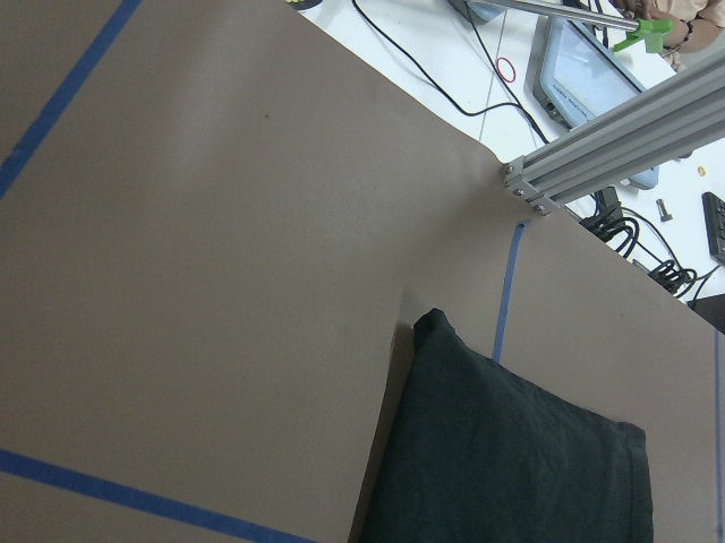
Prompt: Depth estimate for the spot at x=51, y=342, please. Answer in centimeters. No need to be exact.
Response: 30 cm.

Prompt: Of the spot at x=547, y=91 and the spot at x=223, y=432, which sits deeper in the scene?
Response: The spot at x=547, y=91.

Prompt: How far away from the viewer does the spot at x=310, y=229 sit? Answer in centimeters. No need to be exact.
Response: 41 cm.

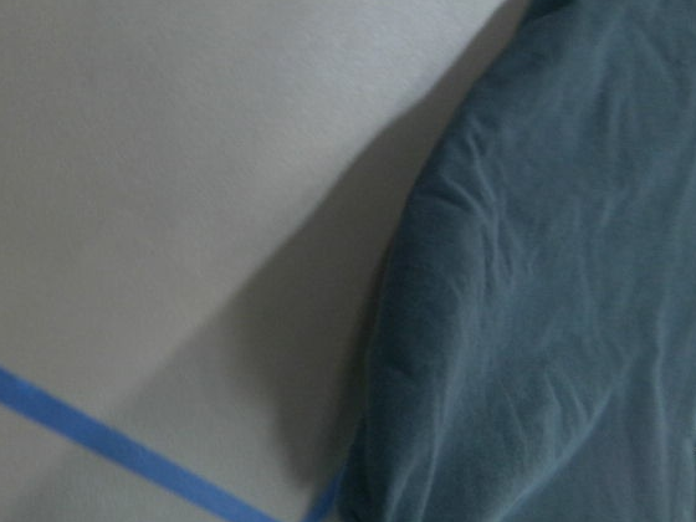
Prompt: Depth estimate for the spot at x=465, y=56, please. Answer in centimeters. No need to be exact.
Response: 26 cm.

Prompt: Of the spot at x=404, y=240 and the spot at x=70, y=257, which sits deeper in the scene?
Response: The spot at x=404, y=240.

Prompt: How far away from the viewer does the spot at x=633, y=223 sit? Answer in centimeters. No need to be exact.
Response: 34 cm.

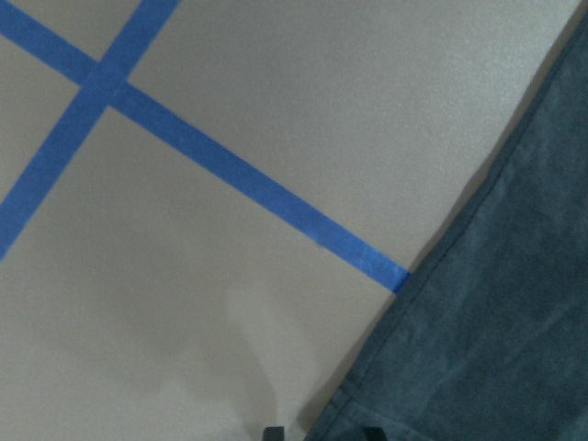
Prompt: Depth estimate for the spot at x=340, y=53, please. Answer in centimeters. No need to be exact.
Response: 16 cm.

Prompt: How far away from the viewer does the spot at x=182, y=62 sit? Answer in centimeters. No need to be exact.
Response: 15 cm.

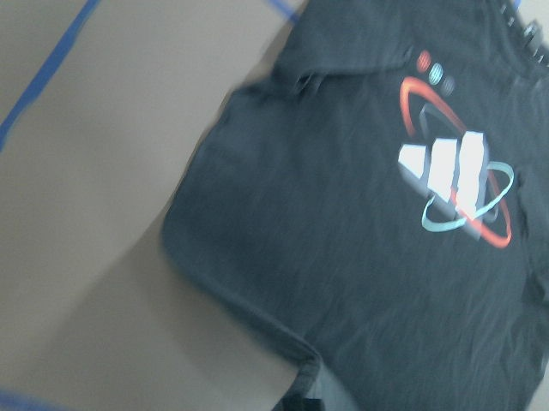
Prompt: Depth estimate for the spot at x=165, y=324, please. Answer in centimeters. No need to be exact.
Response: 35 cm.

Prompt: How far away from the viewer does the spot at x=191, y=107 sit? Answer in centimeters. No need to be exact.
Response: 36 cm.

